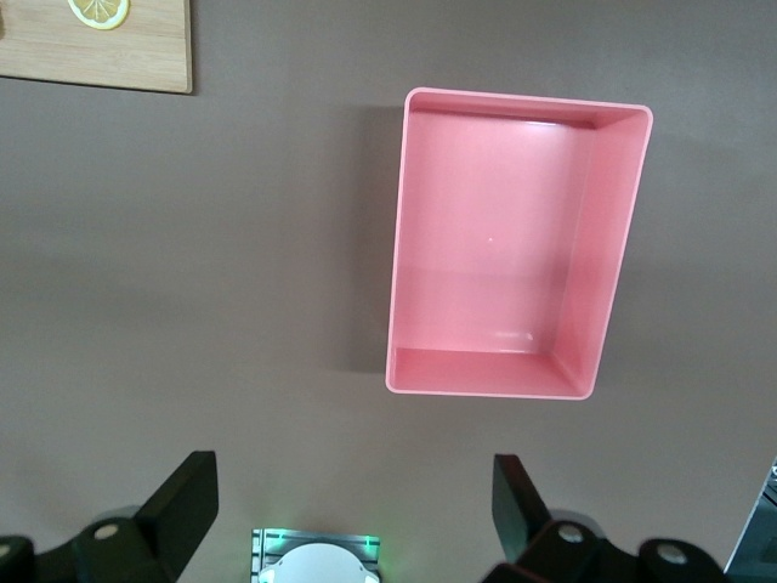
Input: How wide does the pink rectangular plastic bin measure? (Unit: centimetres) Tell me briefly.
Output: Best guess: 25.2 cm.
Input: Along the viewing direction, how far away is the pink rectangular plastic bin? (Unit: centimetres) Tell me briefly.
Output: Depth: 56.1 cm.
